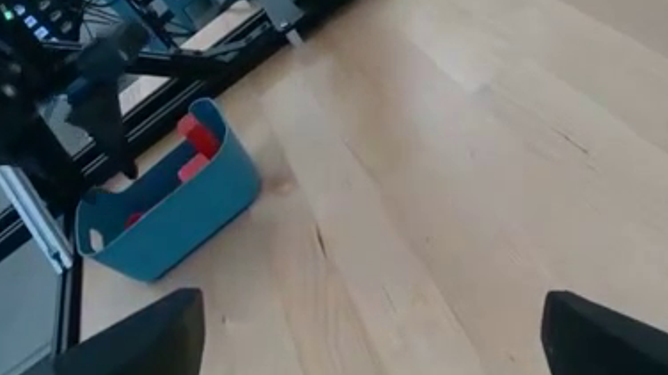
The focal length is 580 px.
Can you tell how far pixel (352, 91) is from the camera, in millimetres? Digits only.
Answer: 493
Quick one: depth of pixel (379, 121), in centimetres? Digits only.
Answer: 45.0
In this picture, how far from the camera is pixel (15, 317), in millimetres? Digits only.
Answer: 2279
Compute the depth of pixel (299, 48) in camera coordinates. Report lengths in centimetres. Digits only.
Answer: 59.0
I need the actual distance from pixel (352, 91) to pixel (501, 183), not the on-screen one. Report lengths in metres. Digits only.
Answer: 0.184
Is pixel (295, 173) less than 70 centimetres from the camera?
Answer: yes
